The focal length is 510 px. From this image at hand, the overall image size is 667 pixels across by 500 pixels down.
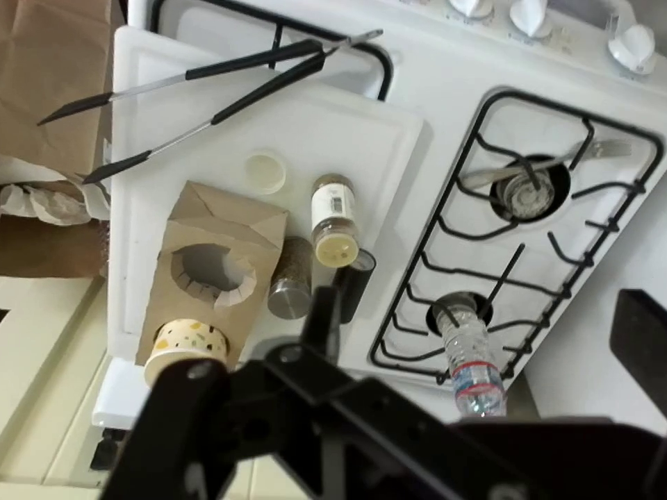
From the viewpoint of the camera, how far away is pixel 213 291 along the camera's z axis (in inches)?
21.86

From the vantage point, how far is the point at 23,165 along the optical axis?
763 mm

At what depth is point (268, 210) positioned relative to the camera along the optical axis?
54.5 centimetres

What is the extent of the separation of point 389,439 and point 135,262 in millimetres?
581

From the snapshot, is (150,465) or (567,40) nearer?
(150,465)

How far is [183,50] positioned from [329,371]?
42.9cm

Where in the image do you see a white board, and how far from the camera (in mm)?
[360, 118], 502 mm

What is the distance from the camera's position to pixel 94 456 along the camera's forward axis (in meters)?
0.72

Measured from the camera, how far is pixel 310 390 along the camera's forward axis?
10.1 cm

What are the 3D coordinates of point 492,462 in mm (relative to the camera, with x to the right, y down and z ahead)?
(23, 31, 72)

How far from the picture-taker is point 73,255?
89.2 cm

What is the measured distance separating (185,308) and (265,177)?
0.16 meters

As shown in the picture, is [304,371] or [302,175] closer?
[304,371]

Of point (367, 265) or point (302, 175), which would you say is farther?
point (367, 265)

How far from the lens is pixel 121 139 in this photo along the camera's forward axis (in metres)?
0.51

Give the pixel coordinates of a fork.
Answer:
(542, 167)

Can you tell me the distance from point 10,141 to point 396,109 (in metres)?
0.46

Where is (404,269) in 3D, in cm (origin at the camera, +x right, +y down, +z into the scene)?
(9.4, 2.5, 66.7)

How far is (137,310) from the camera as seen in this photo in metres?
0.66
